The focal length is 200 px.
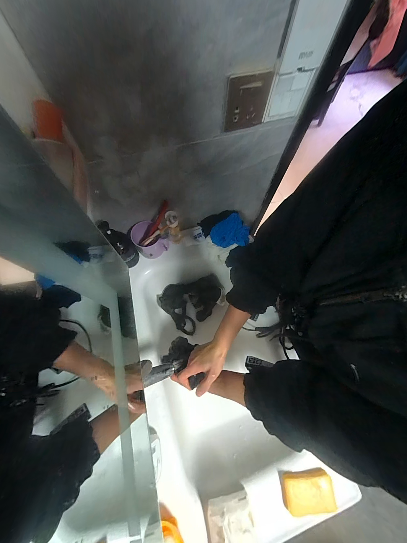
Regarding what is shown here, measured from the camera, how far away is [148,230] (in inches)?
23.48

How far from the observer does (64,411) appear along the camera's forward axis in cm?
49.5

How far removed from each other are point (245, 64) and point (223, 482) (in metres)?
0.85

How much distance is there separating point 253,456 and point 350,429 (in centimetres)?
39.0

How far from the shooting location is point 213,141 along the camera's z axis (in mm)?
432

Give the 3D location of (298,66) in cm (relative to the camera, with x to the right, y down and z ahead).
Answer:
(16.5, -35.4, 34.2)

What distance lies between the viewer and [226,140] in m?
0.44

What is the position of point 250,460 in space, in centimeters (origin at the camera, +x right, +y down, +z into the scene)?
(12.2, 48.7, 50.9)

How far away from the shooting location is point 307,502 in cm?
42.3

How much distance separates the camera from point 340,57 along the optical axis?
364mm

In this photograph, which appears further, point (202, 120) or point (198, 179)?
point (198, 179)

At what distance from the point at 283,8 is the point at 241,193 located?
36.0 cm

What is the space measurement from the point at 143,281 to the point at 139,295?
0.05 m

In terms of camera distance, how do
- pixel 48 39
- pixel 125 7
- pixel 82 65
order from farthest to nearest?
pixel 82 65, pixel 48 39, pixel 125 7

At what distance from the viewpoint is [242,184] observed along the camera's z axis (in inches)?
23.11

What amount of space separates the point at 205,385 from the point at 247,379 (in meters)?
0.09

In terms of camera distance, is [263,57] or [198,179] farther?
[198,179]

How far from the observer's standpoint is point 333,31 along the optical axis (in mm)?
312

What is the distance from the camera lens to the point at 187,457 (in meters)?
0.52

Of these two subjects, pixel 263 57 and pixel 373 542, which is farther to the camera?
pixel 373 542

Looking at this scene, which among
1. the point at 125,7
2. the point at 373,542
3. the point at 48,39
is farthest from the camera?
the point at 373,542

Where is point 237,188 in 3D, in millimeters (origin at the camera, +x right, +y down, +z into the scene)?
(104, -251, 597)

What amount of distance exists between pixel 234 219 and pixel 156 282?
0.33m
